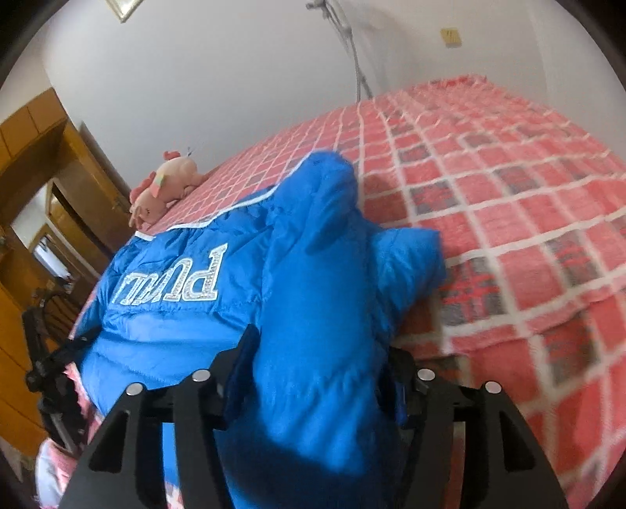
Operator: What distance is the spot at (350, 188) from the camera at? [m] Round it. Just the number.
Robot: 0.15
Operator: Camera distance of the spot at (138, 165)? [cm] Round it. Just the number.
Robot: 134
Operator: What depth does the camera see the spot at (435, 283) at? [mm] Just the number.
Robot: 123
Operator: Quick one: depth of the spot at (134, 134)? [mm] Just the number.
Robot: 1127
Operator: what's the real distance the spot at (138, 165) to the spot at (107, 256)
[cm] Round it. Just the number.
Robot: 176
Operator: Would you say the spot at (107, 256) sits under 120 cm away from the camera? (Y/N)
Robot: N
